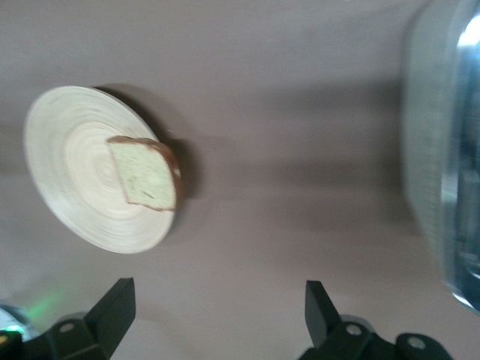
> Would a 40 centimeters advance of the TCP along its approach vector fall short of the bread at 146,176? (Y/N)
N
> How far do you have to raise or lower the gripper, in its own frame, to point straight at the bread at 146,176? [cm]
up by 3.5 centimeters
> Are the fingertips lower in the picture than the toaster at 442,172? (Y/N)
Y
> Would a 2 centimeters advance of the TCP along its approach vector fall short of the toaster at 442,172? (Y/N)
Y
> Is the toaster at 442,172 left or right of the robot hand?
right
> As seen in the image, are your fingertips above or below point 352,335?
above
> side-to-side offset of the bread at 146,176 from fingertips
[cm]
left by 13.0 centimeters
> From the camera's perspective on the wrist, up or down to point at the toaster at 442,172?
up
